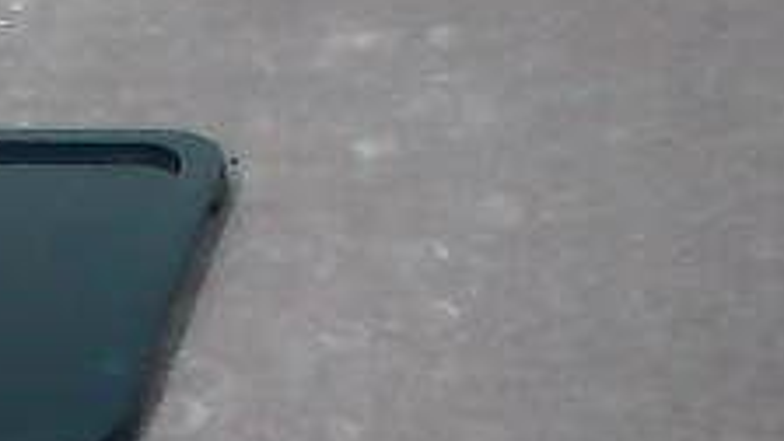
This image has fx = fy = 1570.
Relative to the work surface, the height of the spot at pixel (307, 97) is 0.0 cm.
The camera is 20.8 cm above the work surface.
